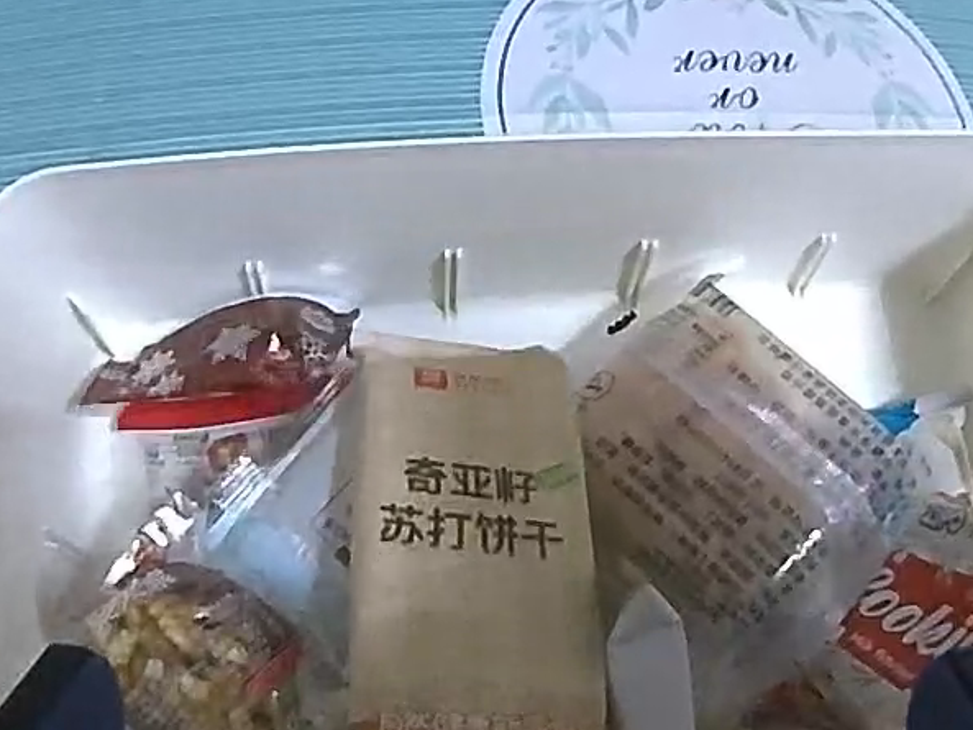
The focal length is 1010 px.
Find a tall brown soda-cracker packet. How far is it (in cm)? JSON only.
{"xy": [478, 627], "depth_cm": 22.1}
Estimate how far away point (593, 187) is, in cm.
26.7
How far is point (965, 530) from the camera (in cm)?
24.0
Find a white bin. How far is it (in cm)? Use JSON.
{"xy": [898, 256], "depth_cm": 31.0}
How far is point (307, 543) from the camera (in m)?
0.245
